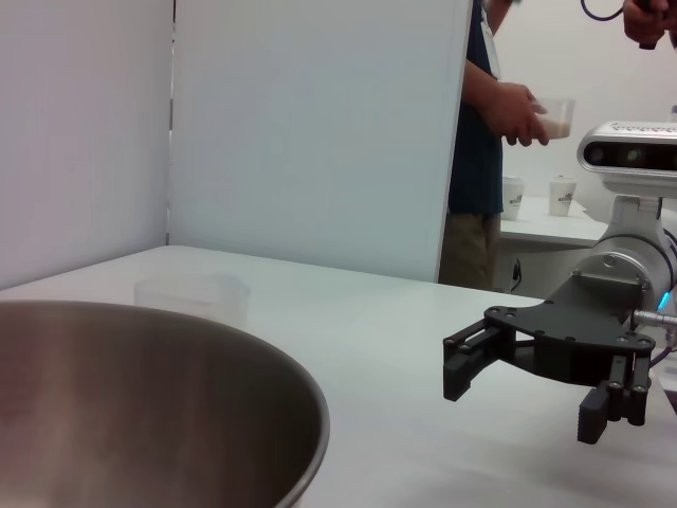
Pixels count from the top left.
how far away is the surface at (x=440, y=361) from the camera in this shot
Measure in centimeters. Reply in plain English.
The surface at (x=440, y=361) lies at roughly 54.0 cm from the camera.
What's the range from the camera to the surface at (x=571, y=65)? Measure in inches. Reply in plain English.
The depth of the surface at (x=571, y=65) is 84.1 in.
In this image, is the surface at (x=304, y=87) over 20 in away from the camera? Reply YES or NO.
YES.
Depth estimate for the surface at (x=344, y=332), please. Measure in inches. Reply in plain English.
The distance from the camera to the surface at (x=344, y=332) is 23.4 in.
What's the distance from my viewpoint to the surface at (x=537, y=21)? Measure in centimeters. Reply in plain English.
The range from the camera to the surface at (x=537, y=21) is 214.0 cm.
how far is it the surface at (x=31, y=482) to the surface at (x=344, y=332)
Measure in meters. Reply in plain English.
The estimated distance from the surface at (x=344, y=332) to the surface at (x=31, y=482) is 0.322 m.
